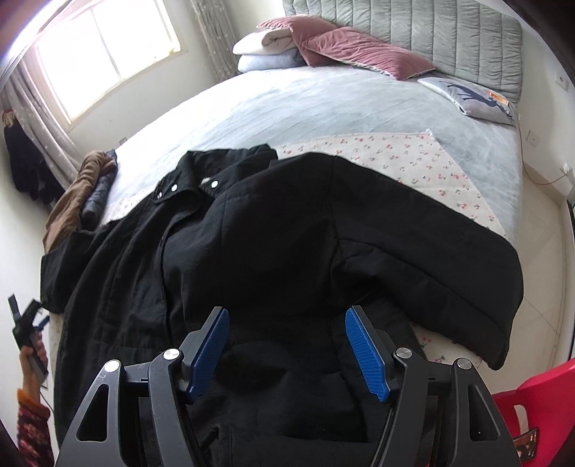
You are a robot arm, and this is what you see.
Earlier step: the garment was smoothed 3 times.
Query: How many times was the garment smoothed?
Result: 3 times
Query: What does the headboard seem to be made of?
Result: It seems to be padded, quilted fabric.
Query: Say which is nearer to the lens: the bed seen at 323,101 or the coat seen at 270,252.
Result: The coat
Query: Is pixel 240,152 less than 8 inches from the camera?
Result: Nope
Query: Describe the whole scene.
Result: A large black garment with pinkish-red edging is spread across a bed with pale bedding. Pillows and cushions lie near a grey quilted headboard, with a window at the upper left. Dark gripper fingers with blue pads reach in from the bottom.
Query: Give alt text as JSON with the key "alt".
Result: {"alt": "A robot gripper over a black garment spread out on a bed"}
